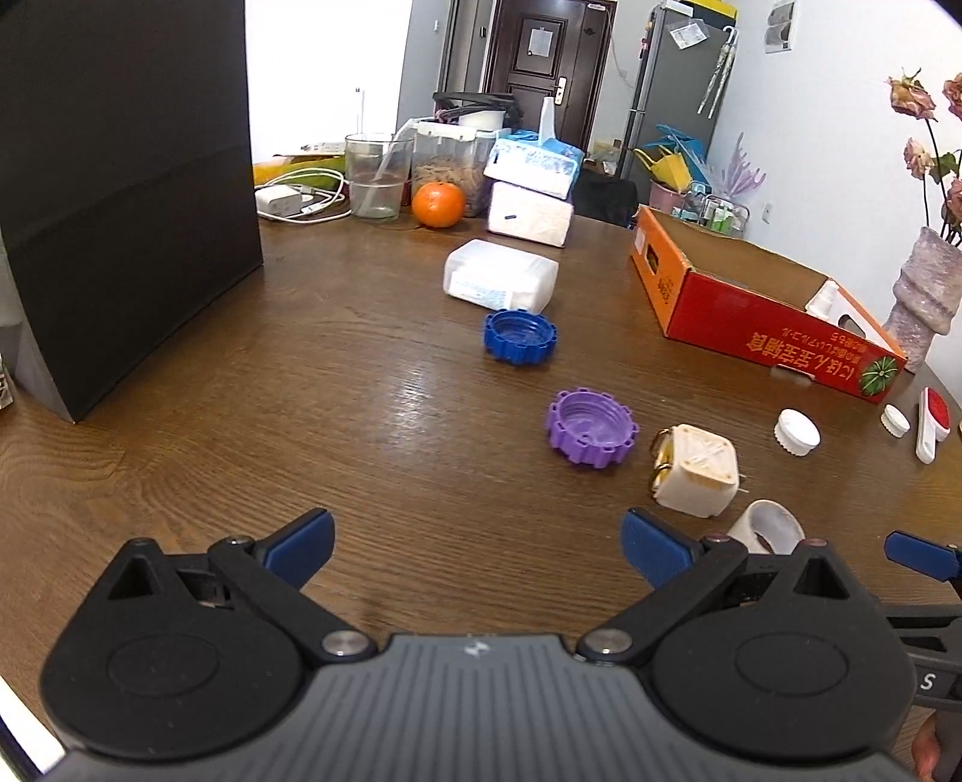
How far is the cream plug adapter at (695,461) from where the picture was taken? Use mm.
226 millimeters
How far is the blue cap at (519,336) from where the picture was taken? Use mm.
336 millimeters
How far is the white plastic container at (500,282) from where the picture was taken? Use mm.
357 millimeters
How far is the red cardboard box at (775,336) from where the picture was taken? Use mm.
366 millimeters
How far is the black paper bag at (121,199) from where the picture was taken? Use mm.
208 millimeters
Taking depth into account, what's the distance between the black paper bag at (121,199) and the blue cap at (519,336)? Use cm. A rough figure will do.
31 centimeters
